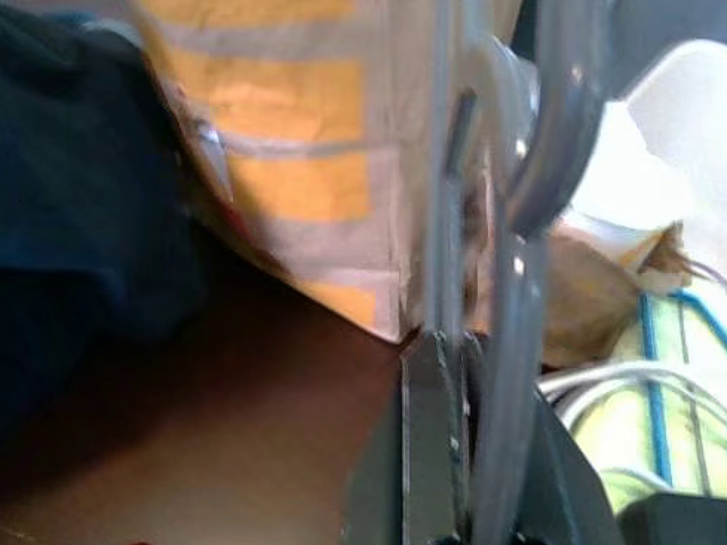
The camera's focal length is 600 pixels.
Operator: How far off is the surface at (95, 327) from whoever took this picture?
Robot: 11.3 inches
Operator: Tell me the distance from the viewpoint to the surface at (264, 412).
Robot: 11.9 inches
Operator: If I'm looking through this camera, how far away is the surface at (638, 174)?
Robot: 11.6 inches
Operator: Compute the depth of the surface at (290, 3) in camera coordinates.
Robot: 9.2 inches
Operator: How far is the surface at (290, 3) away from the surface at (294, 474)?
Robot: 8.0 inches
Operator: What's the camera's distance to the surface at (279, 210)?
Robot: 11.9 inches
